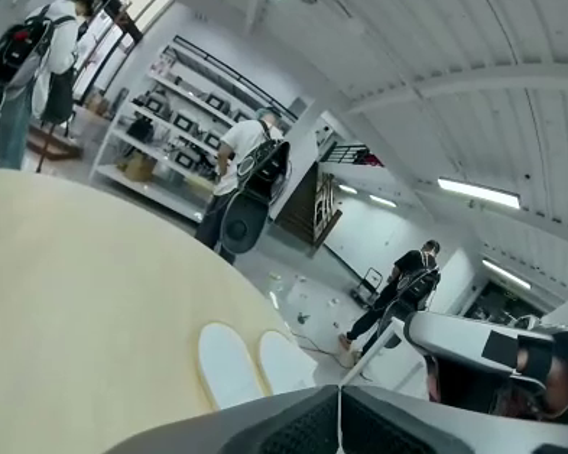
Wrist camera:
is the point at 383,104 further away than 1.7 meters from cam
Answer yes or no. yes
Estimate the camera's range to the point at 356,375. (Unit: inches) 55.2 inches
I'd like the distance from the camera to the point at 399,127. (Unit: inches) 124.8 inches
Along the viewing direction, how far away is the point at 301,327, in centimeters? 214.5 centimeters
